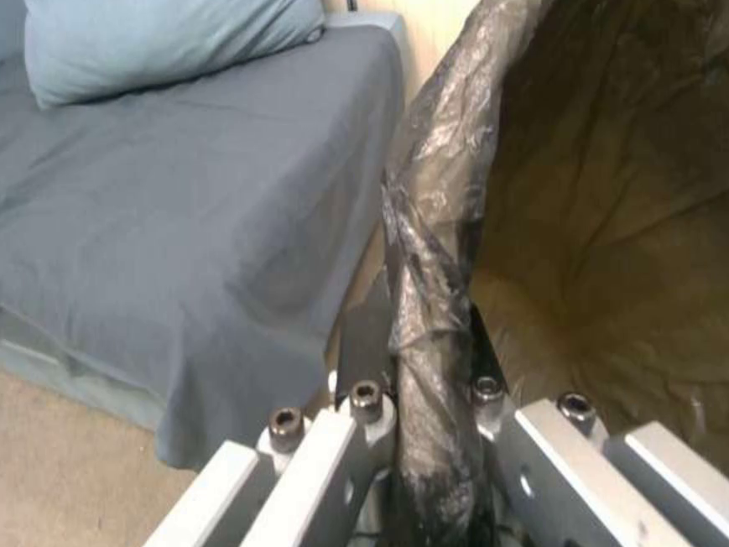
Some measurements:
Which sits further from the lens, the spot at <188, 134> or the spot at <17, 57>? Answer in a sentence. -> Of the two, the spot at <17, 57> and the spot at <188, 134>, the farther is the spot at <17, 57>.
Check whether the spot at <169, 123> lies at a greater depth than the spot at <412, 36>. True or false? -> false
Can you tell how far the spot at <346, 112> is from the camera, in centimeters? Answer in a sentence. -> Looking through the camera, the spot at <346, 112> is about 71 cm away.
